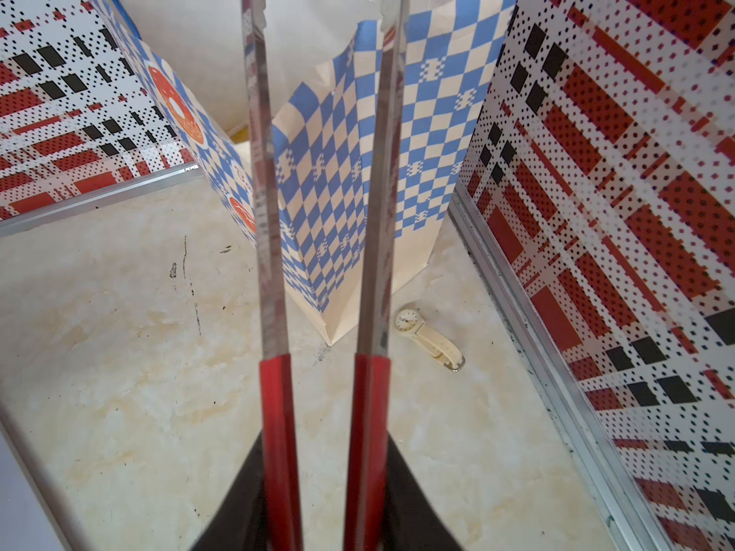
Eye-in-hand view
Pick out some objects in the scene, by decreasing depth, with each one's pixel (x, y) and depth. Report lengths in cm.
white object: [408, 323], 33.7 cm
blue checkered paper bag: [323, 135], 14.5 cm

